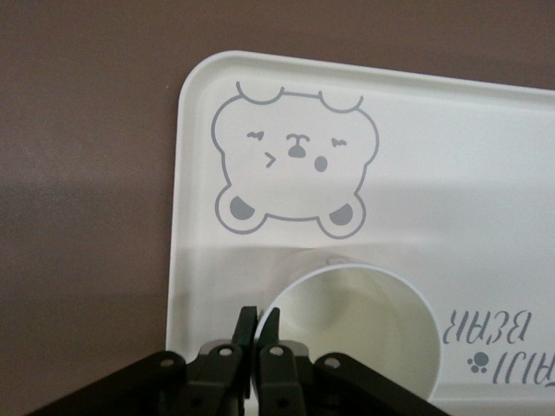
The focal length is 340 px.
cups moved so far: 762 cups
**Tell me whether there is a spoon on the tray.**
No, there isn't.

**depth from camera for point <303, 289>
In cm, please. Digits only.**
21.1

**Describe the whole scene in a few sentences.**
A white tray with rounded corners rests on a plain brown surface, decorated with a grey cartoon bear face that appears upside down and some grey lettering. A white cup stands on the tray, seen from above. The black jaws of a gripper reach in from the bottom edge, at the cup's rim.

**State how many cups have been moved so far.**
So far, 762 cups have been moved.

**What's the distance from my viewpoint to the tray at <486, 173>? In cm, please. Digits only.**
22.4

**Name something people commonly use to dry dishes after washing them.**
A tea towel.

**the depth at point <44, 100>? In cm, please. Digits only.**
18.9

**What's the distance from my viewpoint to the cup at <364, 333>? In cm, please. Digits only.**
20.4

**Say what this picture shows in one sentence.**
A black gripper is at the rim of a white cup on a white tray printed with a cartoon bear face.

